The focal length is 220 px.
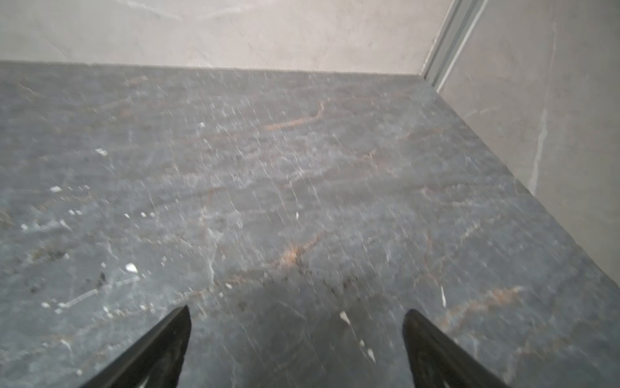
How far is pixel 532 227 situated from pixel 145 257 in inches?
13.90

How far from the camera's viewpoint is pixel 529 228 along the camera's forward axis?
21.3 centimetres

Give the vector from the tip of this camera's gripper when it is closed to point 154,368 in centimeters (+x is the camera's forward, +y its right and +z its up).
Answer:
(-2.6, -4.3, -0.1)

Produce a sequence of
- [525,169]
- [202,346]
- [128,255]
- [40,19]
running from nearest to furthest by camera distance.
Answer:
1. [202,346]
2. [128,255]
3. [525,169]
4. [40,19]

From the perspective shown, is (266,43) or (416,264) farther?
(266,43)

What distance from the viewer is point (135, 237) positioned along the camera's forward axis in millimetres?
183

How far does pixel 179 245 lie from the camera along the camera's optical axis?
180 mm

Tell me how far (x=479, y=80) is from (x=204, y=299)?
1.602ft

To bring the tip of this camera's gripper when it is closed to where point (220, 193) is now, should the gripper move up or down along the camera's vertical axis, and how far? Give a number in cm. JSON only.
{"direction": "up", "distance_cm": 5.0}

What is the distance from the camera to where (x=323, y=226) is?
0.20 meters

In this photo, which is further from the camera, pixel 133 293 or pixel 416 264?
pixel 416 264

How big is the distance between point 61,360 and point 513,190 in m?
0.41

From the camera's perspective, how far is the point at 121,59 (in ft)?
1.23

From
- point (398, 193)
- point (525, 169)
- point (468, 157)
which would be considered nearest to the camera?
point (398, 193)

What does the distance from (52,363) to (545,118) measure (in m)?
0.52

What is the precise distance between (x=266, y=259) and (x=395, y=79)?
1.282 feet

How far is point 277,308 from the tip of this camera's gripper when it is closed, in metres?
0.07

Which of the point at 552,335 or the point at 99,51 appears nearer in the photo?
the point at 552,335

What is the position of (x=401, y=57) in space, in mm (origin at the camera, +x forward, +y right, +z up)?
(418, 203, 243)

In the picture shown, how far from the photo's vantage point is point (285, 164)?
0.25 m

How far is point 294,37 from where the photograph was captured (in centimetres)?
38.1

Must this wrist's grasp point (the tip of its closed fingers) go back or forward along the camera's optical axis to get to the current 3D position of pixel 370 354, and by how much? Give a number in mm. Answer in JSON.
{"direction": "forward", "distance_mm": 48}

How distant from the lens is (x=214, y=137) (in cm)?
26.9

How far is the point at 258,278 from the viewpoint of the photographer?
168mm

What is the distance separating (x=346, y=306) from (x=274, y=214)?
3.68 inches

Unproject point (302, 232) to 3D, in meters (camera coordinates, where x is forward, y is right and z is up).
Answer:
(0.194, 0.005, -0.033)

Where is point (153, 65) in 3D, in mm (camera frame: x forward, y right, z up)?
(376, -245, 206)
